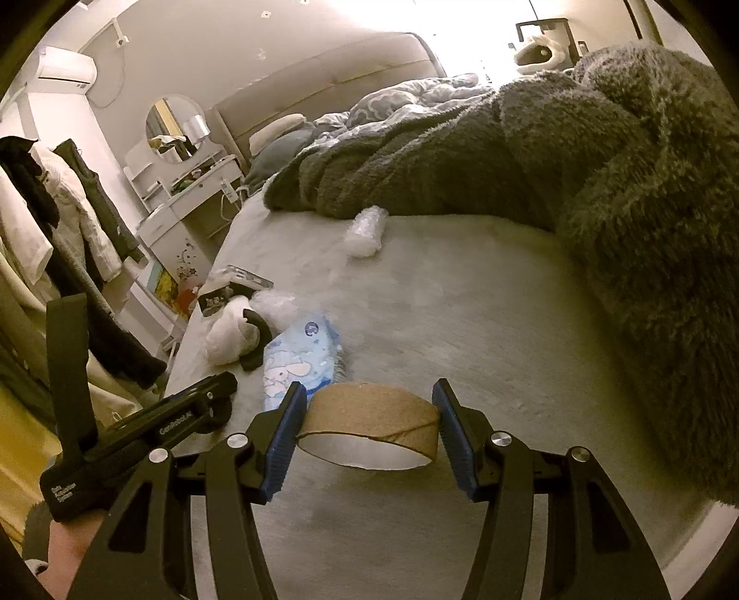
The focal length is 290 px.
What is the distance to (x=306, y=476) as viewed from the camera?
0.438 ft

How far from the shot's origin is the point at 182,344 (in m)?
0.337

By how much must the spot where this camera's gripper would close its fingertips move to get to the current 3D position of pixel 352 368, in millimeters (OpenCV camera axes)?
(-12, 1, 51)

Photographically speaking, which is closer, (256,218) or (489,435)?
(489,435)

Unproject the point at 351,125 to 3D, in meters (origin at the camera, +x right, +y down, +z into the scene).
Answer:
(-0.091, -0.945, 1.224)

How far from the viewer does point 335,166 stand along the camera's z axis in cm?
36.9

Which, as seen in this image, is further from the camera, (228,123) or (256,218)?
(228,123)

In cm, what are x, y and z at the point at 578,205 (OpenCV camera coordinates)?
(10.6, -5.4, 10.7)

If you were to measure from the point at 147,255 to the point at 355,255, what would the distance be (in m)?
1.244

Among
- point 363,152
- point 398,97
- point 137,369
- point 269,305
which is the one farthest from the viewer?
point 398,97

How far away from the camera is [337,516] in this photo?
110 mm

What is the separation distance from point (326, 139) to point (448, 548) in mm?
1290

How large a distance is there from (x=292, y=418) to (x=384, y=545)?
7.3 centimetres

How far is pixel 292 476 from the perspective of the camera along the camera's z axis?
0.136 meters

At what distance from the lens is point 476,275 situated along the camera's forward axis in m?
0.192

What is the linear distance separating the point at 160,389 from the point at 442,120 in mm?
1290

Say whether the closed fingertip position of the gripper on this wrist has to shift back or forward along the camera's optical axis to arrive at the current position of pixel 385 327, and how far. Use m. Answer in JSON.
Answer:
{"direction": "forward", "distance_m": 0.066}

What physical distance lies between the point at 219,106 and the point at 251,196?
0.936 meters

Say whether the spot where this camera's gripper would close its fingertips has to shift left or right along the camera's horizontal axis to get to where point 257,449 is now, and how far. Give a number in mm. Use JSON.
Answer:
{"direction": "left", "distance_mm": 34}

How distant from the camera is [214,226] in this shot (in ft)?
5.350

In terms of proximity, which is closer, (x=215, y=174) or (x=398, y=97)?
(x=398, y=97)

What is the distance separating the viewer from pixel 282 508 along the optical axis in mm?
121

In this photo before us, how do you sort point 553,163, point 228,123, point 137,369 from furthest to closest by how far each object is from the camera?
point 228,123
point 137,369
point 553,163

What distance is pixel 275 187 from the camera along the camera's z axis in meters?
0.517

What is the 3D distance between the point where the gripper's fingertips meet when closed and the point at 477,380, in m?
0.056

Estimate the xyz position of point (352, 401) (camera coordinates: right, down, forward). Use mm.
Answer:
(-6, 32, 96)

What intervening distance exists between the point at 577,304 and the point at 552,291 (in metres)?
0.020
